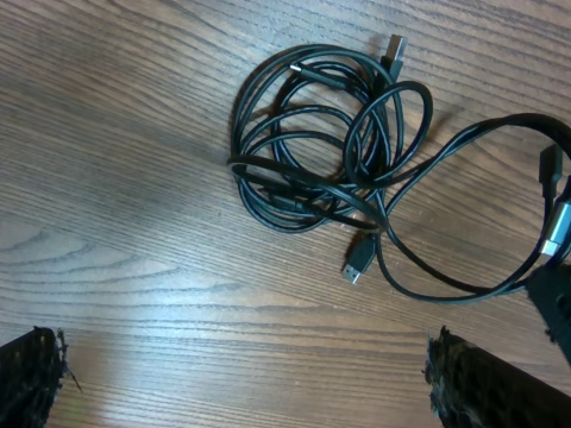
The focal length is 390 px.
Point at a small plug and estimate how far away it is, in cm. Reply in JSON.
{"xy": [364, 247], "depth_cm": 29.3}
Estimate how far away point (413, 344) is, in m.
0.347
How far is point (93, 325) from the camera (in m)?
0.290
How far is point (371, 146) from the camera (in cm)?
26.5
